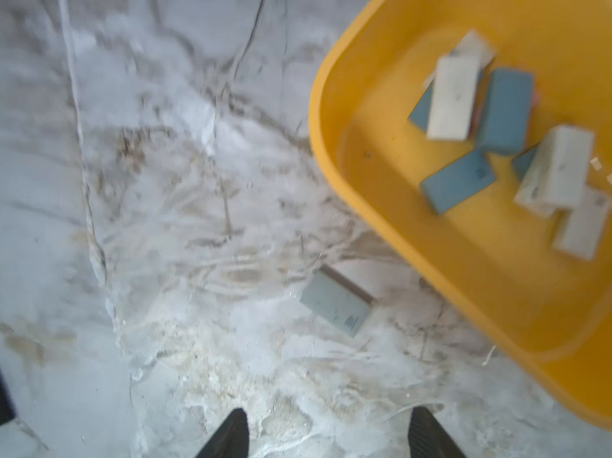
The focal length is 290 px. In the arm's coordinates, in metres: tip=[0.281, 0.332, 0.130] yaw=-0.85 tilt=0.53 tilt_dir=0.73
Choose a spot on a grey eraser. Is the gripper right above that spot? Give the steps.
Grey eraser: pixel (337, 301)
Spot straight below the gripper: (332, 346)
Gap right in the picture ≈ 0.003 m
Gap up in the picture ≈ 0.031 m
Picture right, in the arm's axes = (cos(yaw), sin(yaw)) = (cos(-0.85), sin(-0.85)) = (0.660, -0.751)
Picture up, in the arm's axes = (-sin(yaw), cos(yaw)) = (0.751, 0.660)
Move = gap right * picture right + gap up * picture up = 0.003 * (0.660, -0.751) + 0.031 * (0.751, 0.660) = (0.025, 0.018) m
Target = tip + move = (0.281, 0.332) + (0.025, 0.018) = (0.306, 0.350) m
Length of the move = sqrt(0.025^2 + 0.018^2) = 0.031 m
Lined up (within 0.02 m)? 0.031 >= 0.02, so no
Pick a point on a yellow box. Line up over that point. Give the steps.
Yellow box: pixel (484, 287)
Spot straight below the gripper: (332, 346)
Gap right in the picture ≈ 0.105 m
Gap up in the picture ≈ 0.039 m
Picture right, in the arm's axes = (cos(yaw), sin(yaw)) = (cos(-0.85), sin(-0.85)) = (0.660, -0.751)
Picture up, in the arm's axes = (-sin(yaw), cos(yaw)) = (0.751, 0.660)
Move = gap right * picture right + gap up * picture up = 0.105 * (0.660, -0.751) + 0.039 * (0.751, 0.660) = (0.099, -0.053) m
Target = tip + move = (0.281, 0.332) + (0.099, -0.053) = (0.380, 0.279) m
Length of the move = sqrt(0.099^2 + (-0.053)^2) = 0.112 m
Lined up before moving (within 0.02 m)? 0.112 >= 0.02, so no
